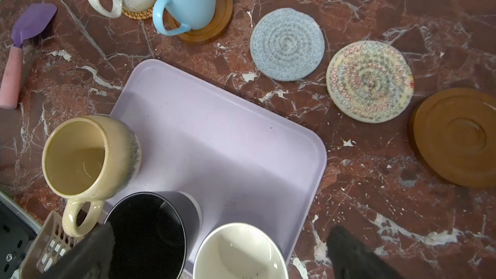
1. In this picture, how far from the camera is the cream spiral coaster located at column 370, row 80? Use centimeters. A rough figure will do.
29 centimeters
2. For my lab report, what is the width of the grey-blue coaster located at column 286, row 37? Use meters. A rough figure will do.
0.11 meters
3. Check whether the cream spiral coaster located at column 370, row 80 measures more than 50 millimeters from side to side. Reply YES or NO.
YES
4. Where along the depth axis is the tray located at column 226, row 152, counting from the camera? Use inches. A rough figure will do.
12 inches
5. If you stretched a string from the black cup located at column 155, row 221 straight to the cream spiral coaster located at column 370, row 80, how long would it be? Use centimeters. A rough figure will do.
34 centimeters
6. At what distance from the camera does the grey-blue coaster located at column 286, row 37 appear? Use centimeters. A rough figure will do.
32 centimeters
